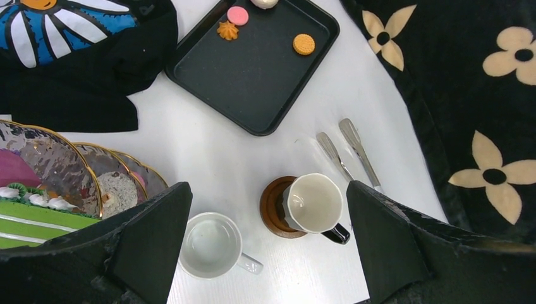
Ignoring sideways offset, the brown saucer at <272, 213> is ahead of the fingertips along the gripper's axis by 13.9 cm.
